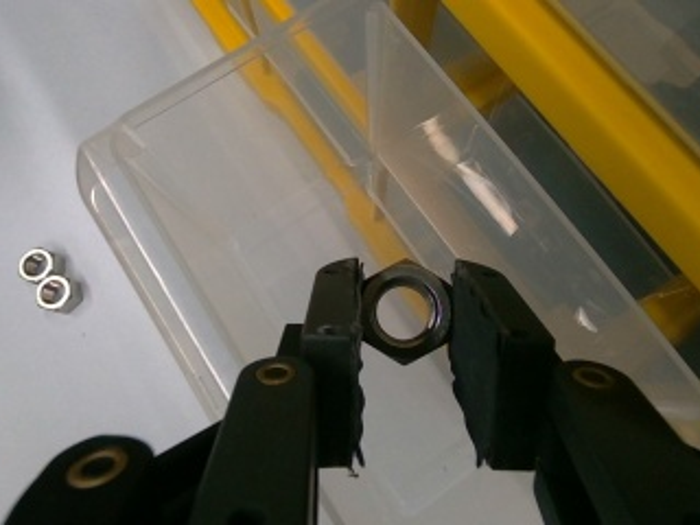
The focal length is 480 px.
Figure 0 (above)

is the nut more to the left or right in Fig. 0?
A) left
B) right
A)
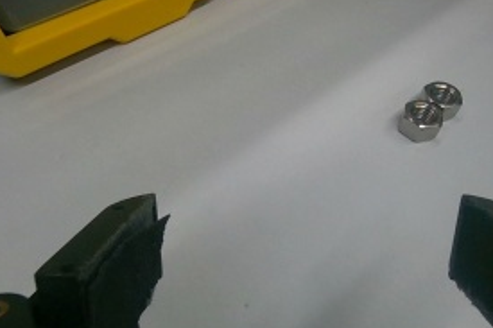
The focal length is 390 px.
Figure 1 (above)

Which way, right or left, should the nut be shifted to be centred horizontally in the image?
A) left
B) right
A)
